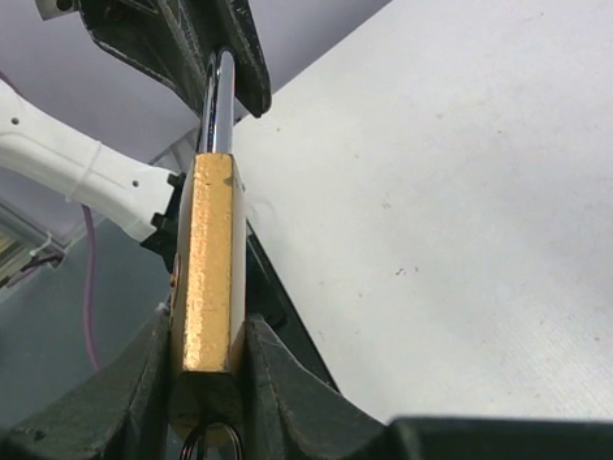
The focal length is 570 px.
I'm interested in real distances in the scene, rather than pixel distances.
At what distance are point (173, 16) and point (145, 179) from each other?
1.264ft

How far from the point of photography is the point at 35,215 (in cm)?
80.9

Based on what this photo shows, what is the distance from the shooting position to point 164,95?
0.793m

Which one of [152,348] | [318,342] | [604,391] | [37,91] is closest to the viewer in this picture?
[152,348]

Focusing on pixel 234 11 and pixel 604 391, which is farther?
pixel 604 391

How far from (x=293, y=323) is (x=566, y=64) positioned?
1.235 ft

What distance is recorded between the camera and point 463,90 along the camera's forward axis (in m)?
0.657

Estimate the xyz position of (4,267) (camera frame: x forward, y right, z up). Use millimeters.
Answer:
(892, -511, -63)

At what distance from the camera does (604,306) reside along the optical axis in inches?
18.68

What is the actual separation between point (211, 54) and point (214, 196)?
0.064 metres

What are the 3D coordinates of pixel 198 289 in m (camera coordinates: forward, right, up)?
(0.109, -0.021, -0.012)

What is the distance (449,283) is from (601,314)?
0.396ft

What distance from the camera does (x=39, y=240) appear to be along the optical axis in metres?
0.816

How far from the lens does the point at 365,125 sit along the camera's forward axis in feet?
2.289

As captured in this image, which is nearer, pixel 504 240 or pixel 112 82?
pixel 504 240

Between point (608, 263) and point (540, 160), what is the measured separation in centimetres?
12.2

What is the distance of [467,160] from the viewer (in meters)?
0.605

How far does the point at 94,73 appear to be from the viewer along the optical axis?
28.58 inches

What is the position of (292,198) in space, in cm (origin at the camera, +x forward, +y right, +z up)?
(68.8, -1.9, 3.7)

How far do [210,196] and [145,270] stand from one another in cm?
64.6

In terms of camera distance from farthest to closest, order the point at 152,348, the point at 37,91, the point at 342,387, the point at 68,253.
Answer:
the point at 68,253, the point at 37,91, the point at 342,387, the point at 152,348

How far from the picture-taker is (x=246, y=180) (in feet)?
2.441

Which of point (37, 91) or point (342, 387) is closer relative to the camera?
point (342, 387)
